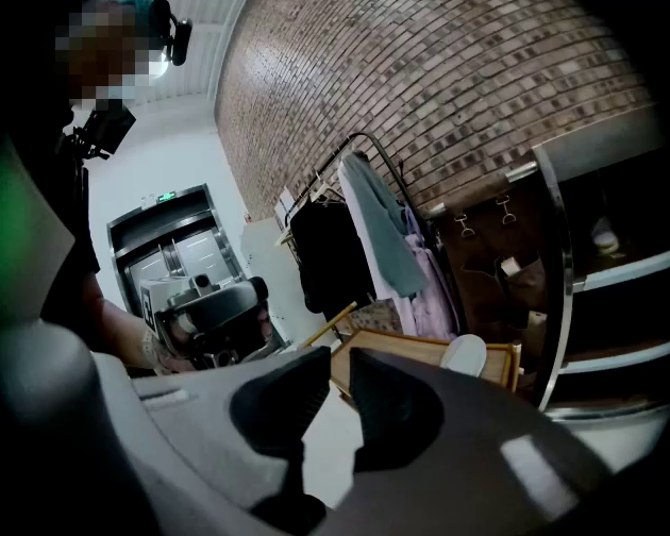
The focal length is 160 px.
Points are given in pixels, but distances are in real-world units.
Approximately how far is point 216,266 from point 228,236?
1.718 feet

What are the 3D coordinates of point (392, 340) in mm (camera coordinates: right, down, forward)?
(233, 294, 596)

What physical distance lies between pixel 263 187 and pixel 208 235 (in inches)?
53.36

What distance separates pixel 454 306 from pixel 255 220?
282.4 cm

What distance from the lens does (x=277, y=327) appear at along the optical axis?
8.187ft

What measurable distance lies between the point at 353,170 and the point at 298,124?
3.486 ft

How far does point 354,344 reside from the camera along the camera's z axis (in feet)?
2.35

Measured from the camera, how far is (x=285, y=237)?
1136 millimetres

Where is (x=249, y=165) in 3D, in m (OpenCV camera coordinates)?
(-1.206, -1.439, 1.904)

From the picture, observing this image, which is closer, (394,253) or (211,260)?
(394,253)

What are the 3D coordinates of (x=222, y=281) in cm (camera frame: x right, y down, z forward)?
(-182.5, 21.3, 233.4)

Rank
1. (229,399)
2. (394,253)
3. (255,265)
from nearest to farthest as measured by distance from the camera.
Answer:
1. (229,399)
2. (394,253)
3. (255,265)

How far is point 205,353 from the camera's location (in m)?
0.15

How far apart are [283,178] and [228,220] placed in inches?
60.79

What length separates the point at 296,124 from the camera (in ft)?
3.50

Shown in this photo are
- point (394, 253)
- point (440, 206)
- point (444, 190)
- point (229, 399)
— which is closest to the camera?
point (229, 399)

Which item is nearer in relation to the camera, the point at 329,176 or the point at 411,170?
the point at 411,170

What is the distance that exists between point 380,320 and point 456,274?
3.632ft

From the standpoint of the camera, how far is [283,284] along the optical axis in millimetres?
1882

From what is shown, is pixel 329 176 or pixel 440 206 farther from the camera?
pixel 329 176

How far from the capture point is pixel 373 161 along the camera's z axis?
2.693 ft

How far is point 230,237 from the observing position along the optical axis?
2371mm

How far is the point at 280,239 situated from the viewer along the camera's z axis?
46.35 inches
